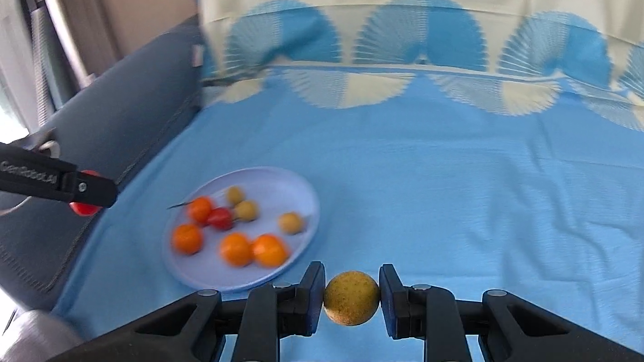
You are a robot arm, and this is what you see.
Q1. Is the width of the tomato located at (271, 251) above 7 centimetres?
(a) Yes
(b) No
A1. (b) No

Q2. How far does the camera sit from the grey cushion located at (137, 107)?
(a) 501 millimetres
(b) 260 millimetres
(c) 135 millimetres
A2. (a) 501 millimetres

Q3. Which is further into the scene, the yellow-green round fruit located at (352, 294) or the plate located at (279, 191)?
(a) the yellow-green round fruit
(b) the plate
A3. (b) the plate

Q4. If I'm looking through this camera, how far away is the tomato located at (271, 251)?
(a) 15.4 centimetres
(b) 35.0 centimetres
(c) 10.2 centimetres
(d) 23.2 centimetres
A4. (b) 35.0 centimetres

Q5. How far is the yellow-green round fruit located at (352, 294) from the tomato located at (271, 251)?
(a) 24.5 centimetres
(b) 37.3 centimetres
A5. (a) 24.5 centimetres

